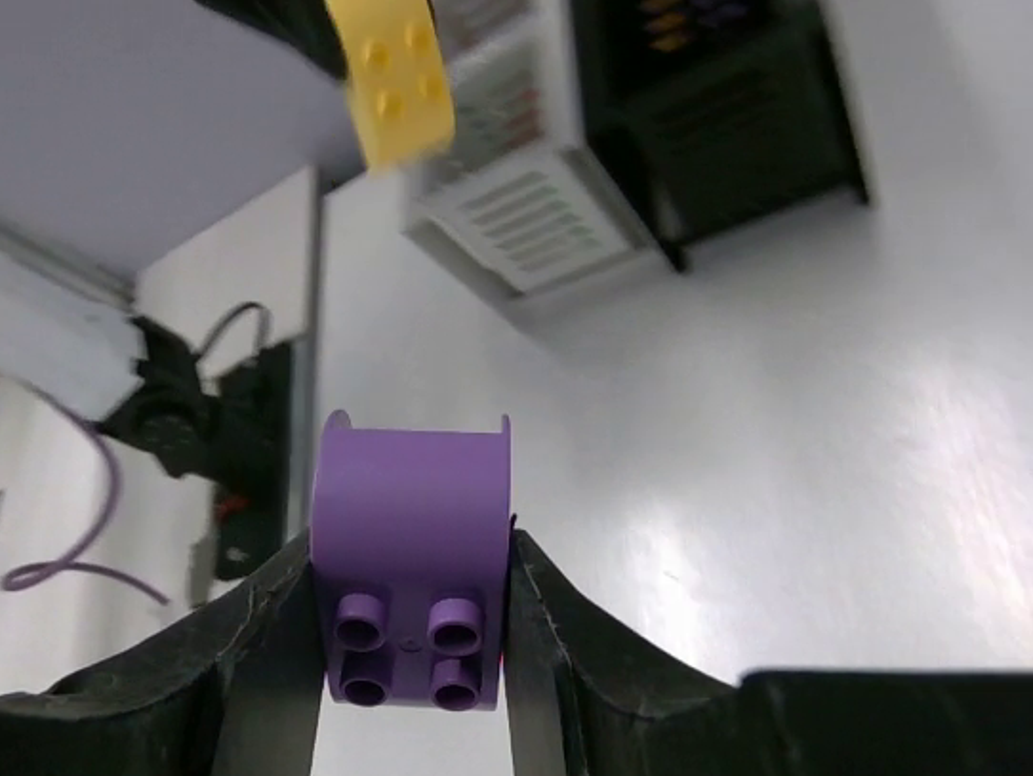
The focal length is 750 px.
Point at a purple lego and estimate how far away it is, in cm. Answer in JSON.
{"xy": [412, 506], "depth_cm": 11.7}
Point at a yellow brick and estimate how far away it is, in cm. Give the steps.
Location: (399, 96)
Opposite edges: (347, 83), (442, 63)
Size in the image = √((442 − 347)² + (83 − 63)²) = 97 px
Actual size ≈ 3.3 cm
Depth = focal length × actual size / size in the image = 750 × 3.3 / 97 = 25.5 cm
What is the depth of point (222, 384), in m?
0.68
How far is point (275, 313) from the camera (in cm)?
67.0
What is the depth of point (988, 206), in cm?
35.7
